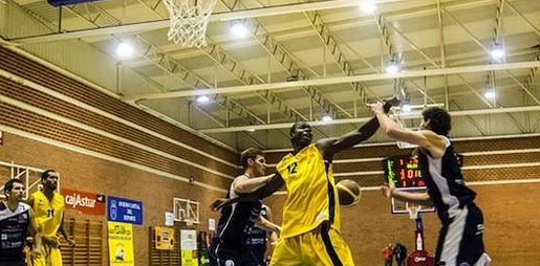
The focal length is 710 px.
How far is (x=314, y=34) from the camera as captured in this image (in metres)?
22.8

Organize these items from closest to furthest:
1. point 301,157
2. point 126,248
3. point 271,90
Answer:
point 301,157
point 126,248
point 271,90

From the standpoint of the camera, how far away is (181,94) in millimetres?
22277

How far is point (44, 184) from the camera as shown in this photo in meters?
9.36

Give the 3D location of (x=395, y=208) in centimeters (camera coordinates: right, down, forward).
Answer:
(556, 336, 3152)

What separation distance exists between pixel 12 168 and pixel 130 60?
22.4 ft

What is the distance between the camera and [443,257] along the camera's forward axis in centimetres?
541

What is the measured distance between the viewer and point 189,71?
25.1 meters

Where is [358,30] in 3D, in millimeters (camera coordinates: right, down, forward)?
(2834, -3289, 22758)

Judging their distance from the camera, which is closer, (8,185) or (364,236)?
(8,185)

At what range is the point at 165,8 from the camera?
19.4 m

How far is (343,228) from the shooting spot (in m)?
32.3

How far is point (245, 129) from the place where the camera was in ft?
90.1

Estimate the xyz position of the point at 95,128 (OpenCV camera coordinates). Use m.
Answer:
(-5.22, -0.14, 21.39)

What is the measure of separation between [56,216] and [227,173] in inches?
892

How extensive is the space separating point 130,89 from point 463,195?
19.5 meters

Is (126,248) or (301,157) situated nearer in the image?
(301,157)

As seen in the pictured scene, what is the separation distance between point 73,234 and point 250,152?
47.3ft

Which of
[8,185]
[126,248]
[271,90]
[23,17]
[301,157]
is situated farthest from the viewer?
[271,90]

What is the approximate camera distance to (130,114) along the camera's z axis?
23625 mm

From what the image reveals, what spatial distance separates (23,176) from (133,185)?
5985mm

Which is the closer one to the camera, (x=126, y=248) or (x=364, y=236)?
(x=126, y=248)

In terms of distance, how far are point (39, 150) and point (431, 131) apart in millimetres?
14825
